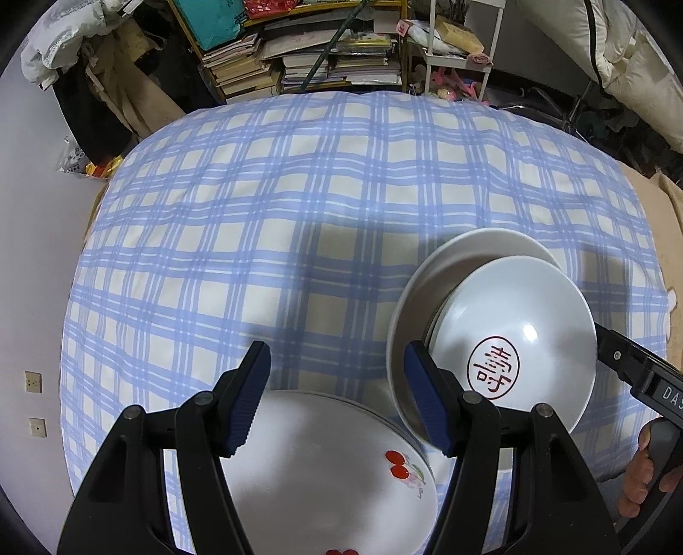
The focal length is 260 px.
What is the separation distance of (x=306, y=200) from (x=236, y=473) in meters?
0.231

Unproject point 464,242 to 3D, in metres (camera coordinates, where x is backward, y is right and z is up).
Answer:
(-0.129, 0.068, 0.019)

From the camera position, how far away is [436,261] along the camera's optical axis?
0.430ft

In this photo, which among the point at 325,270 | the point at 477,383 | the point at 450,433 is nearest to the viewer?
the point at 450,433

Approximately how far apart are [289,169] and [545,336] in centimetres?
25.2

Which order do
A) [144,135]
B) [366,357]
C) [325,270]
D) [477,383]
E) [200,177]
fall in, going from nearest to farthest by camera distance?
1. [477,383]
2. [366,357]
3. [325,270]
4. [200,177]
5. [144,135]

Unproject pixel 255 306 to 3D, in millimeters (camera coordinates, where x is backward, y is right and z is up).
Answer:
(-194, -64, -22)

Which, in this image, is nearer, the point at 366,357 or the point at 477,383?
the point at 477,383

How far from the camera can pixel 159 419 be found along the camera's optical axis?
0.207 feet

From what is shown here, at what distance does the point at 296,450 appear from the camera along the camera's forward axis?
148 mm

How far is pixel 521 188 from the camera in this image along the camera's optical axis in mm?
205

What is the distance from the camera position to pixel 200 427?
0.190 ft

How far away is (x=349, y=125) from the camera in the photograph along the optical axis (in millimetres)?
245

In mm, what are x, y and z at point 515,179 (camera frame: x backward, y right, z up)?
(-208, 179, 99)

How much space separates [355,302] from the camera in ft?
0.624

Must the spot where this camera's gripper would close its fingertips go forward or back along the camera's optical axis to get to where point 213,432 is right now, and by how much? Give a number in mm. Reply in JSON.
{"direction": "back", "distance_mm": 68}

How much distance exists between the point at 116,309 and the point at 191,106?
92.6 centimetres

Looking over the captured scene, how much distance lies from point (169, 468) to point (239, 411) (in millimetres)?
215

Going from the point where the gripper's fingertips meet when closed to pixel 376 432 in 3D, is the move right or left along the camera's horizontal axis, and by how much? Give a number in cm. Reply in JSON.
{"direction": "right", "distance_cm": 2.3}

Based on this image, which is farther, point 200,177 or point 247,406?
point 200,177

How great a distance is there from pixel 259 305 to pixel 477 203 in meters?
0.199

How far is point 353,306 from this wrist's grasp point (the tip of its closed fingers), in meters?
0.062

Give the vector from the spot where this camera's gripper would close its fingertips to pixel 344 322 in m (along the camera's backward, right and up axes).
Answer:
(-0.056, 0.005, 0.003)

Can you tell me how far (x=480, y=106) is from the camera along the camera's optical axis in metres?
0.246

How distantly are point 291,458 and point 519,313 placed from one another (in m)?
0.177

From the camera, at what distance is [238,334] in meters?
0.191

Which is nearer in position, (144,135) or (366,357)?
(366,357)
